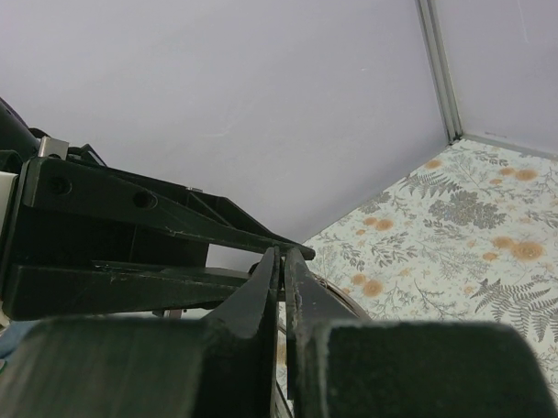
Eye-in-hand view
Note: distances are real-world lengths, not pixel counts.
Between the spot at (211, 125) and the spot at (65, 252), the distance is 65.7 cm.
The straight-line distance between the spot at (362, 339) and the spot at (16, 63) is 80.7 cm.
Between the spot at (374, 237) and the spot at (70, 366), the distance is 78.3 cm.
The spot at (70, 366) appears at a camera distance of 3.2 cm.
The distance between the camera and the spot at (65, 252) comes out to 15.6 cm.
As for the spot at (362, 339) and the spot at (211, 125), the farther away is the spot at (211, 125).
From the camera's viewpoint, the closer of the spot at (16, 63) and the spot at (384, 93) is the spot at (16, 63).
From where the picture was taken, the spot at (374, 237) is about 78.0 cm away.
